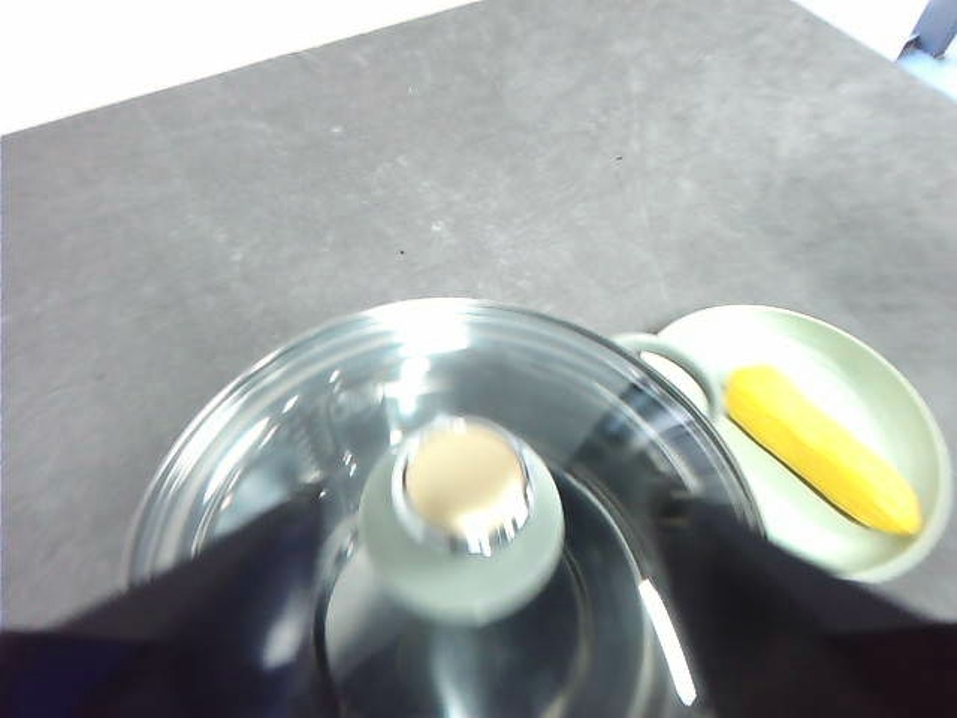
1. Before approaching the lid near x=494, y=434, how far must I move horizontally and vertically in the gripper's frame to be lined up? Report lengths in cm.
It's 0.1 centimetres right and 2.8 centimetres down in the gripper's frame.
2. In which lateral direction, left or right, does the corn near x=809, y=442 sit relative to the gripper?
Right, judging by the image.
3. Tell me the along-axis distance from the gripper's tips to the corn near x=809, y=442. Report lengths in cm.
About 25.2 centimetres, forward only.
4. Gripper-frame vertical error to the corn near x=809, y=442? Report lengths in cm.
Shift 11.8 centimetres down.
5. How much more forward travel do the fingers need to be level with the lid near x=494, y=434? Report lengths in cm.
Something like 8.2 centimetres.
